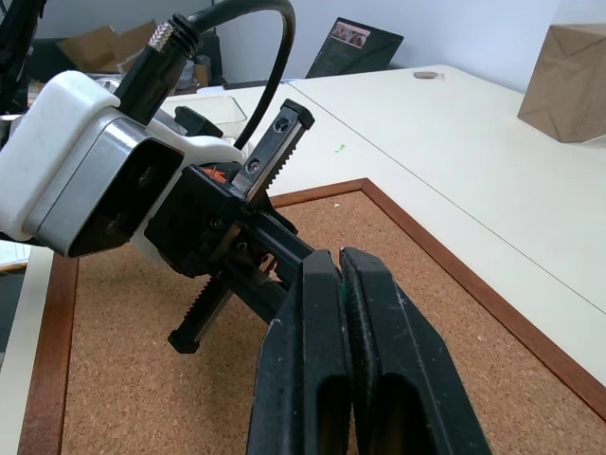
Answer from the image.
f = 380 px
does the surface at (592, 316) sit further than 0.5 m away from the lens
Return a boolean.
false

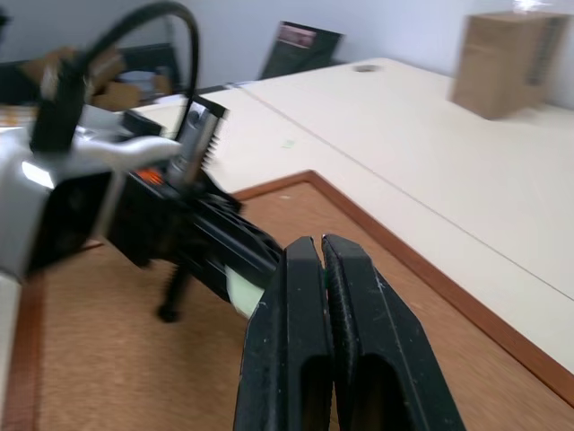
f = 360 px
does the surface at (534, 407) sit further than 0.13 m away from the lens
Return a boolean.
true

